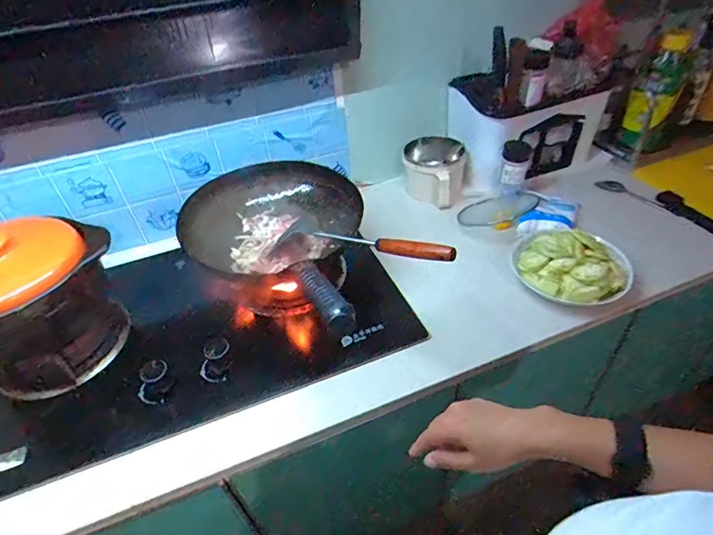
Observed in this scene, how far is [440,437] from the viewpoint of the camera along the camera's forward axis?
0.460 metres

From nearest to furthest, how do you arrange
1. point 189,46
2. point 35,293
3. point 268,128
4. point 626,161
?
point 35,293
point 189,46
point 268,128
point 626,161

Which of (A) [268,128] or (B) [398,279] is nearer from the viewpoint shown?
(B) [398,279]

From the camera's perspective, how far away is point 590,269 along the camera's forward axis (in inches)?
28.24

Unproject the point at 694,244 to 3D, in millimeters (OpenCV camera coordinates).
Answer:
(718, -49, 939)

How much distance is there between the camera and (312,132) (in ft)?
3.013

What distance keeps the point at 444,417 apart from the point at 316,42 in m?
0.668

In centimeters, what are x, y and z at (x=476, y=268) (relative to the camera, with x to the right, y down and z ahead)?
(22.0, 0.2, 80.6)

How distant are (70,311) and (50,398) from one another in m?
0.130

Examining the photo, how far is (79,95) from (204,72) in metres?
0.212

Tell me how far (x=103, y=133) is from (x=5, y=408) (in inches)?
18.73

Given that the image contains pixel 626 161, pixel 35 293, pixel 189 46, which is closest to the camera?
pixel 35 293

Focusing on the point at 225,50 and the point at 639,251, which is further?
the point at 639,251

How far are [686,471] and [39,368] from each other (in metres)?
0.816

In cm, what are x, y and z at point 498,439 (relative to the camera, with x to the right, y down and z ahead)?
(14.2, 17.1, 44.0)

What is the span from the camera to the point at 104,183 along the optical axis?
0.830 m

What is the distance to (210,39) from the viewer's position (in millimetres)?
757

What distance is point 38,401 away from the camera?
0.652m

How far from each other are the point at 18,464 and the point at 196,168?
1.820ft

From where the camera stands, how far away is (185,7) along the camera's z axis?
2.350ft

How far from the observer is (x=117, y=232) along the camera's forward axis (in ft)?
2.907

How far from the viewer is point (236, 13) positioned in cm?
73.8

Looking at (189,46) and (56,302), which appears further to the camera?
(189,46)
